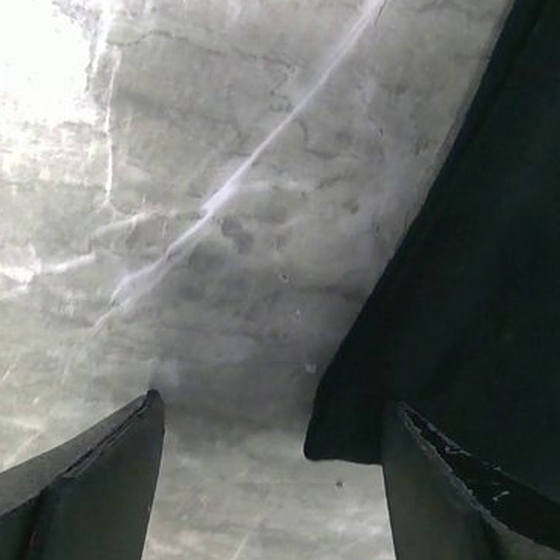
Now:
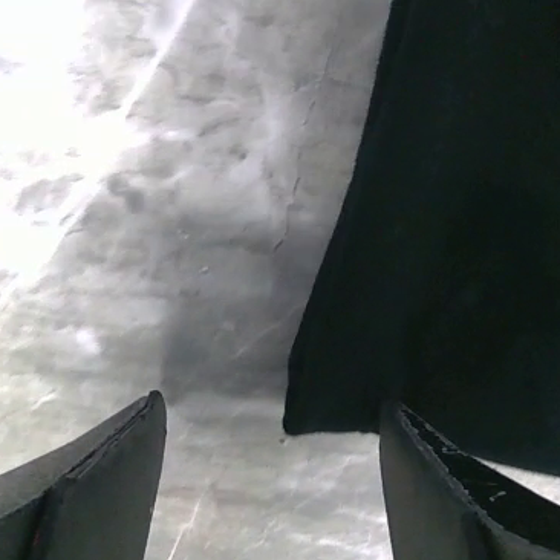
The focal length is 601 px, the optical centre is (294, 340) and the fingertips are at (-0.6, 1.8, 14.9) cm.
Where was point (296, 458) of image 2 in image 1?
[349, 502]
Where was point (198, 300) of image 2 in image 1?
[285, 342]
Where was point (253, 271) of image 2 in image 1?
[343, 318]
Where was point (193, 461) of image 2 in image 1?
[248, 498]
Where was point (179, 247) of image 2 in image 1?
[277, 289]
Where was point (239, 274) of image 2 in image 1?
[329, 320]
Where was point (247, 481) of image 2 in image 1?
[296, 521]
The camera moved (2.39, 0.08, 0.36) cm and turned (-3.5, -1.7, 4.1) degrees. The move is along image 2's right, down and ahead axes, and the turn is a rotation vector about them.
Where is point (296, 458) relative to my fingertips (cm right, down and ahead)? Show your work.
In image 1: (349, 502)
Lens distortion: small
With the camera's turn undone = (349, 502) rotated by (3.5, 1.7, -4.1) degrees = (376, 459)
Shift in x = 376 - 296 = 80 px
Pixels from centre = 376 - 294 = 82 px
Depth = (focal length · move right - pixels from centre · move ahead) / shift = (601 · 2.39 - 82 · 0.36) / 80 = (1436.39 - 29.52) / 80 = 1406.87 / 80 = 17.6 cm
Right of the camera = (x - centre x) · depth / focal length = (296 - 294) · 17.6 / 601 = 0.1 cm
Down from the camera = (y - centre y) · depth / focal length = (458 - 340) · 17.6 / 601 = 3.5 cm
Offset = (right, down, depth) - fingertips = (0.1, 3.5, 17.6) - (-0.6, 1.8, 14.9) = (0.7, 1.7, 2.7) cm
Is that point where the fingertips would close? no
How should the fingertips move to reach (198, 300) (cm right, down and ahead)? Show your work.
In image 1: (285, 342)
Lens distortion: small
With the camera's turn undone = (285, 342) rotated by (3.5, 1.7, -4.1) degrees = (302, 305)
Shift in x = 302 - 198 = 104 px
Pixels from centre = 302 - 294 = 8 px
Depth = (focal length · move right - pixels from centre · move ahead) / shift = (601 · 2.39 - 8 · 0.36) / 104 = (1436.39 - 2.88) / 104 = 1433.51 / 104 = 13.8 cm
Right of the camera = (x - centre x) · depth / focal length = (198 - 294) · 13.8 / 601 = -2.2 cm
Down from the camera = (y - centre y) · depth / focal length = (300 - 340) · 13.8 / 601 = -0.9 cm
Offset = (right, down, depth) - fingertips = (-2.2, -0.9, 13.8) - (-0.6, 1.8, 14.9) = (-1.6, -2.7, -1.1) cm
Is that point where the fingertips would close? no
